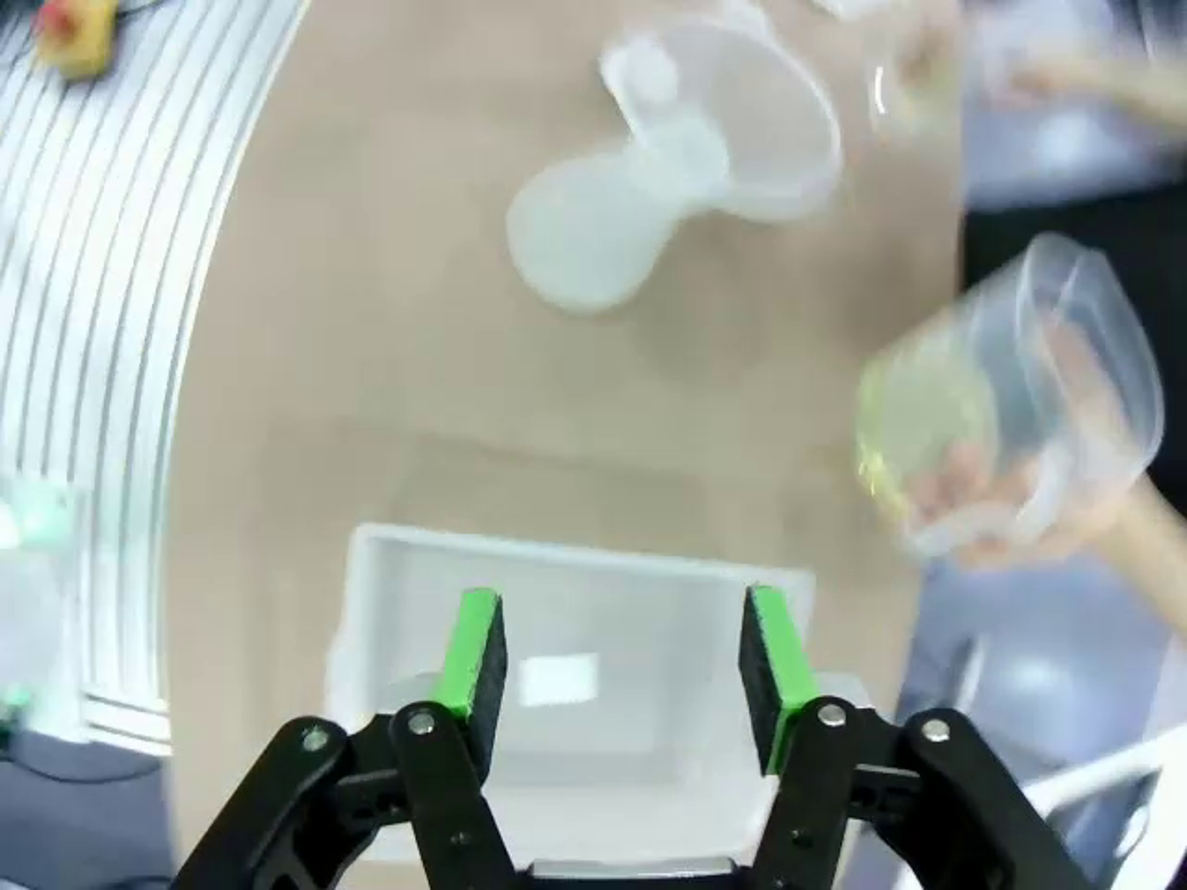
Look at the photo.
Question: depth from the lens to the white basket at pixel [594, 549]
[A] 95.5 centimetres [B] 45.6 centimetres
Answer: B

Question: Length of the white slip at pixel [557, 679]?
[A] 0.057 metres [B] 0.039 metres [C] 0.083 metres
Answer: A

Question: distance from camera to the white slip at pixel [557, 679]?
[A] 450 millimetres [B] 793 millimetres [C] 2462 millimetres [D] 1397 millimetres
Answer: A

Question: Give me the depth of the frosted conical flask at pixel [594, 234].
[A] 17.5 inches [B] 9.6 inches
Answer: A

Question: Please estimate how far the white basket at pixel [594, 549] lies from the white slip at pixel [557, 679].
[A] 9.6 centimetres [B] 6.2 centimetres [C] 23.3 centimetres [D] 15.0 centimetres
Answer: A

